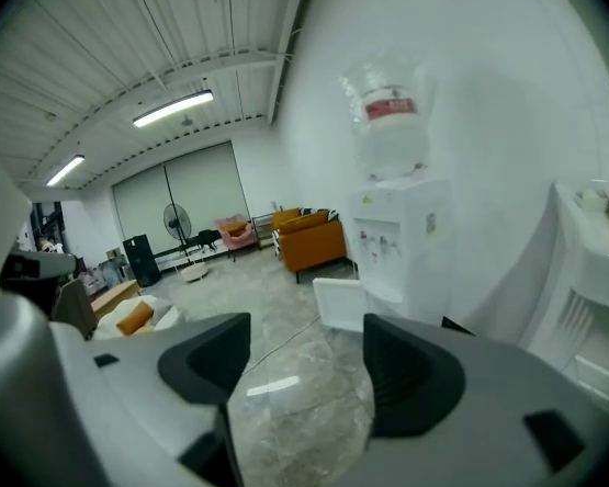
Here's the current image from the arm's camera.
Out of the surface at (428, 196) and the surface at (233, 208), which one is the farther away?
surface at (233, 208)
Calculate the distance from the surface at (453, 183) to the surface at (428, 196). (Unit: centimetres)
28
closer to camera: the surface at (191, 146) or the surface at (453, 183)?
surface at (453, 183)
